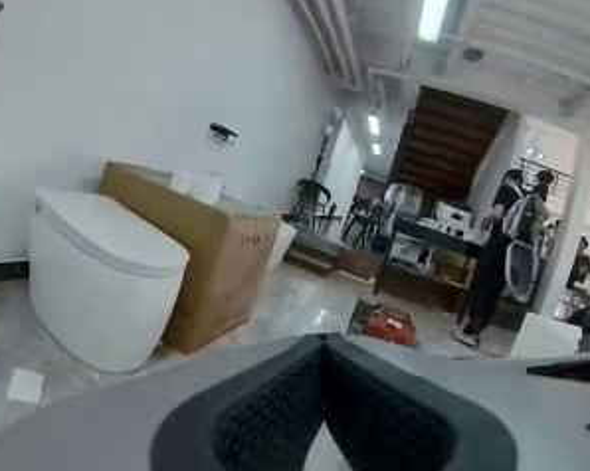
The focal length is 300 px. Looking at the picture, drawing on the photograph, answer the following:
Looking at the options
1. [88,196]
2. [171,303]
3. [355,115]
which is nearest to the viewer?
[171,303]

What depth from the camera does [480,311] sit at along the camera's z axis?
7.807 ft

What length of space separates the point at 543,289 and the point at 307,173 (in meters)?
3.667

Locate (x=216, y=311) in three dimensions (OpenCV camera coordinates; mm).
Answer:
(-353, 348, 1350)

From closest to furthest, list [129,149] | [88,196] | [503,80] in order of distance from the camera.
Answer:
[88,196] < [129,149] < [503,80]

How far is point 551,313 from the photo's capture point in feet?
9.464

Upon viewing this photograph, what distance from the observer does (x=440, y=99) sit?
361.1cm

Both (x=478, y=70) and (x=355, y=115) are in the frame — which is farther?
(x=355, y=115)

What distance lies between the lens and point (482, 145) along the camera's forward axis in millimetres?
3908

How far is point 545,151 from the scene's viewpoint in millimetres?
3233

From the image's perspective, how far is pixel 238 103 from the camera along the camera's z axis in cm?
230.4

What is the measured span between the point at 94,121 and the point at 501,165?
4.305 m

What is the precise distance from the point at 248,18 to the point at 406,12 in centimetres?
150.9

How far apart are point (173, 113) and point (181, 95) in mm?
125

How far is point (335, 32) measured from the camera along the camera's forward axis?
2722mm

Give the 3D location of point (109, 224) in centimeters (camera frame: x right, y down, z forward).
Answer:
(-68.7, -2.4, 103.5)

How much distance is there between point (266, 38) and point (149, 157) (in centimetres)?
148.6

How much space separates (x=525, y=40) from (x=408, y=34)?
3.969ft

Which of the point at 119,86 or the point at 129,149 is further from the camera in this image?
the point at 129,149

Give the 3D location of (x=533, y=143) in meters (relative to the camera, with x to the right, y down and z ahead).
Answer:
(3.267, -1.172, 3.252)

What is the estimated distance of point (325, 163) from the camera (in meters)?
4.936

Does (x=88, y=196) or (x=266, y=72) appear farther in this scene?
(x=266, y=72)

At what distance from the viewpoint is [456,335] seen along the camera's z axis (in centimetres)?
242.8
